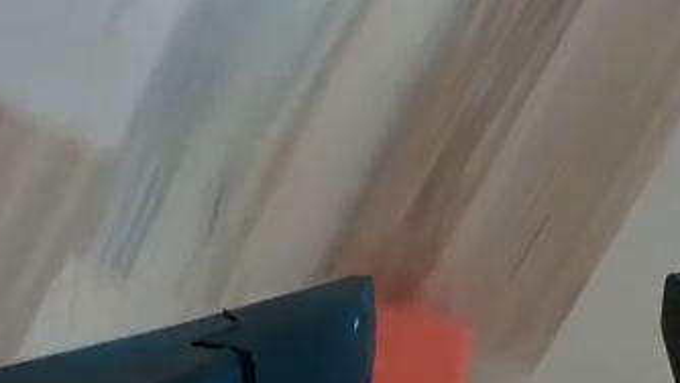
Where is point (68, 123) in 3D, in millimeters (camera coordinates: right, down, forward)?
(-66, -17, 179)

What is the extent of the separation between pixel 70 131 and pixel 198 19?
0.140ft

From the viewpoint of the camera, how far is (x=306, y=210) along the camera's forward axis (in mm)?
183

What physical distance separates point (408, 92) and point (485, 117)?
0.073 ft

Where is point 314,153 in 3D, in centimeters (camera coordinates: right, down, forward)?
(-0.6, -1.0, 18.0)

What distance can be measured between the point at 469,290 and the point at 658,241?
60 millimetres

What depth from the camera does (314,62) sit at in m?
0.175

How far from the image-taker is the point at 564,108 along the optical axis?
0.177m

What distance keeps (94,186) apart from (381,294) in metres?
0.080

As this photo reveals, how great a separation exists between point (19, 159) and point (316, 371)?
13.1cm

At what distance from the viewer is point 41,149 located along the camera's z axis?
0.591 feet

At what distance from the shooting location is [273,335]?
0.080 meters

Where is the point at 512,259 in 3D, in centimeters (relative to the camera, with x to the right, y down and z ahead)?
(5.0, 2.0, 18.6)

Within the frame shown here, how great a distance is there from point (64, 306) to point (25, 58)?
64mm

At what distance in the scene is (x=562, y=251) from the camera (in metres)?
0.186

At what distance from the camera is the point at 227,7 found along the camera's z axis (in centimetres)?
17.2

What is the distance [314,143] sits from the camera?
179mm

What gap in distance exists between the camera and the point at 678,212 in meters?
0.183
